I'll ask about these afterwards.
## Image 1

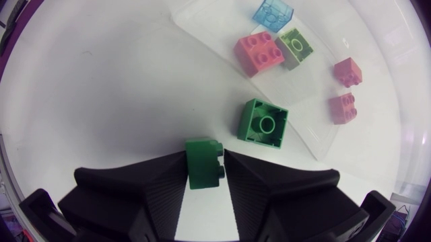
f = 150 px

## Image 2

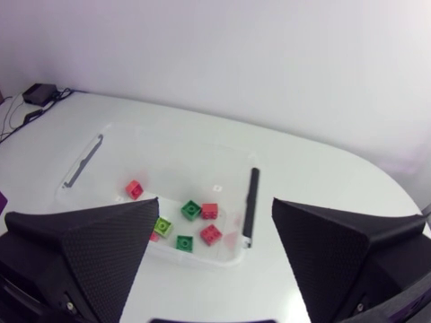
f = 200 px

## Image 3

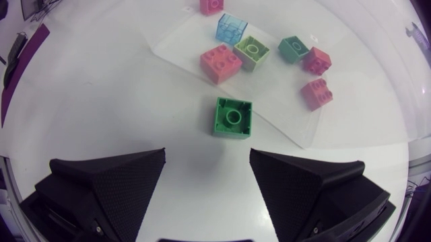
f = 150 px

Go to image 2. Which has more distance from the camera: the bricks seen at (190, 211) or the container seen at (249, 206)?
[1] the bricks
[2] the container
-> 1
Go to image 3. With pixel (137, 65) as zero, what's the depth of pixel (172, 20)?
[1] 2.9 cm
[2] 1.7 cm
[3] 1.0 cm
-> 1
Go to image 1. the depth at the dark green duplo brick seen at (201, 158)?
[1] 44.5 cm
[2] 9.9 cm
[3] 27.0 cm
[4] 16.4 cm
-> 2
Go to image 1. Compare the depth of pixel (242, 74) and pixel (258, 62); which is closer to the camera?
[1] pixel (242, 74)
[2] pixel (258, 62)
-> 2
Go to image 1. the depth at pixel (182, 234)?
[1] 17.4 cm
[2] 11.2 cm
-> 2
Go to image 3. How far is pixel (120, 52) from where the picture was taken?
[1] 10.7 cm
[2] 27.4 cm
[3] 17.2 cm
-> 3
